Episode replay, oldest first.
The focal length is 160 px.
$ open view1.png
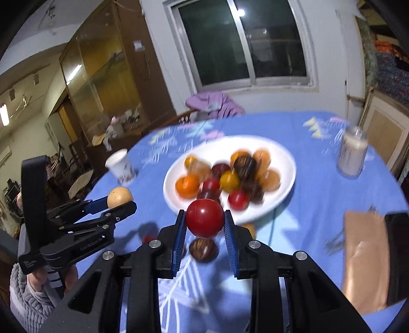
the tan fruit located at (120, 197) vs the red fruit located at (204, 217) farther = the tan fruit
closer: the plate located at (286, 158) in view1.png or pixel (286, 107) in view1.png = the plate located at (286, 158) in view1.png
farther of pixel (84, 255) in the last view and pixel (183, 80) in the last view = pixel (183, 80) in the last view
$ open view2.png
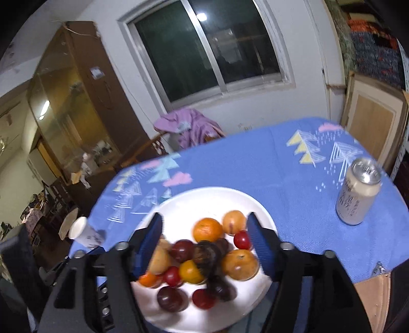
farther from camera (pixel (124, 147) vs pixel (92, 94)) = pixel (124, 147)
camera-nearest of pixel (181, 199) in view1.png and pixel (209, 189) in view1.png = pixel (209, 189) in view1.png
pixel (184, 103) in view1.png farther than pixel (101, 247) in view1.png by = 132.5 cm
